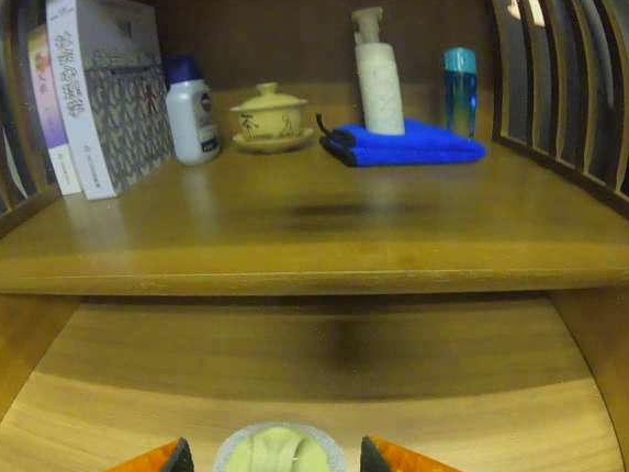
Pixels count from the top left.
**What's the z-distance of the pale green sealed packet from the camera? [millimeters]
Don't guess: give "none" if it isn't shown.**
none

**Point to the pump bottle, then give the depth in millimeters. Don't guess: give "none" if it isn't shown.**
[378, 81], 356 mm

**Where in the image do you see a small blue bottle, and how far from the camera (in millimeters)? Don't guess: give "none" if it isn't shown.**
[460, 90], 347 mm

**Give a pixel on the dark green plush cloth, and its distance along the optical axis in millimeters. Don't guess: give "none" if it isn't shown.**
none

**how much further back is the spot at pixel [415, 96] compared to the little lidded cup @ [270, 118]
[millimeters]
Don't guess: give "none" if it isn't shown.**
approximately 90 mm

